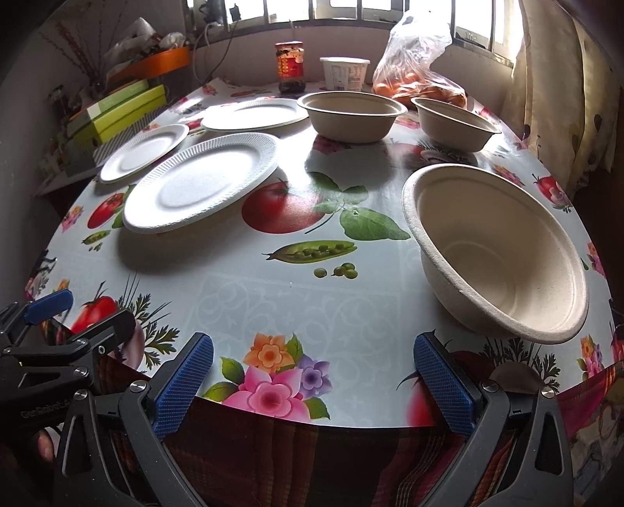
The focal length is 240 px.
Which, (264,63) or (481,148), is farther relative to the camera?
(264,63)

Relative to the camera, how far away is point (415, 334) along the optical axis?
0.384ft

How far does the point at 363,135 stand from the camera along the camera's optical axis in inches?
9.07

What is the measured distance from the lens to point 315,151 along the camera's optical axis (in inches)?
9.64

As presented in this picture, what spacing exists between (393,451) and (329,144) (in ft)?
0.940

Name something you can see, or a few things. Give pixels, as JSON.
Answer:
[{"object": "patterned cream curtain", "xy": [565, 97]}, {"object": "barred window", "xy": [351, 12]}]

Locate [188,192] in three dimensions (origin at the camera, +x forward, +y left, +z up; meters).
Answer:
(0.201, 0.118, 0.070)

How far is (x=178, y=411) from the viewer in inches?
2.66

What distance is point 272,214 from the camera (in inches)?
7.12

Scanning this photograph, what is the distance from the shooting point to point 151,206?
7.64 inches

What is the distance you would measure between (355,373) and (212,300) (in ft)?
0.300

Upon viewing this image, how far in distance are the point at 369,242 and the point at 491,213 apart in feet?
0.321

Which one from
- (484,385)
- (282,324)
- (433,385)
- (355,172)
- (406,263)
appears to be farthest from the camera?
(355,172)

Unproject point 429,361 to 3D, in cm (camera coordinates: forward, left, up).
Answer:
(9.0, -5.2, -4.2)

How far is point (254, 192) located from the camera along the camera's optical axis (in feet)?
0.659

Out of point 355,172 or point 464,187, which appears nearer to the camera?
point 464,187

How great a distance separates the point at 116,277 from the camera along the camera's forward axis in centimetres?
15.1

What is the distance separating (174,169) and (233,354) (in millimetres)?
236
